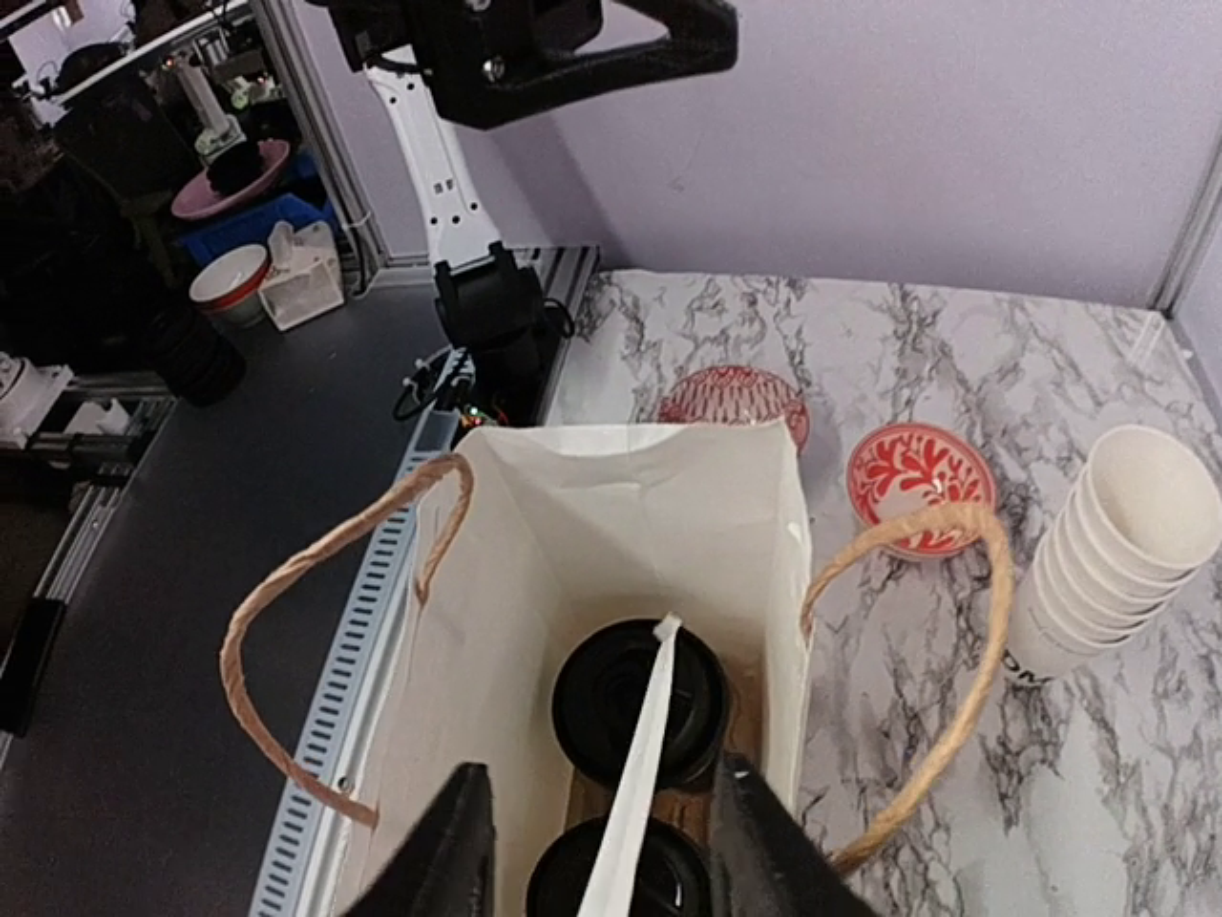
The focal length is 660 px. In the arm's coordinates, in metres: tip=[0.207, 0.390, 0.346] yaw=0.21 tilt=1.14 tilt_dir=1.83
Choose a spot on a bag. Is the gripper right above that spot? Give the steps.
Bag: at (558, 533)
Going straight down, the gripper lands at: (646, 862)
Offset right in the picture: about -0.030 m
Offset up in the picture: about 0.132 m
Picture right, in the arm's axes = (cos(yaw), sin(yaw)) = (cos(0.21), sin(0.21)) = (0.978, 0.208)
Picture up, in the arm's axes = (-sin(yaw), cos(yaw)) = (-0.208, 0.978)
Move = offset right * picture right + offset up * picture up = -0.030 * (0.978, 0.208) + 0.132 * (-0.208, 0.978) = (-0.057, 0.123) m
New position = tip + move = (0.207, 0.390) + (-0.057, 0.123) = (0.150, 0.513) m
Length of the move = sqrt((-0.057)^2 + 0.123^2) = 0.136 m
Lined up (within 0.02 m)? 0.136 >= 0.02, so no
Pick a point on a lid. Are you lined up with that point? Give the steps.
Lid: at (604, 677)
Going straight down, the gripper lands at: (646, 862)
Offset right in the picture: about -0.018 m
Offset up in the picture: about 0.094 m
Picture right, in the arm's axes = (cos(yaw), sin(yaw)) = (cos(0.21), sin(0.21)) = (0.978, 0.208)
Picture up, in the arm's axes = (-sin(yaw), cos(yaw)) = (-0.208, 0.978)
Move = offset right * picture right + offset up * picture up = -0.018 * (0.978, 0.208) + 0.094 * (-0.208, 0.978) = (-0.037, 0.088) m
New position = tip + move = (0.207, 0.390) + (-0.037, 0.088) = (0.170, 0.478) m
Length of the move = sqrt((-0.037)^2 + 0.088^2) = 0.095 m
Lined up (within 0.02 m)? 0.095 >= 0.02, so no
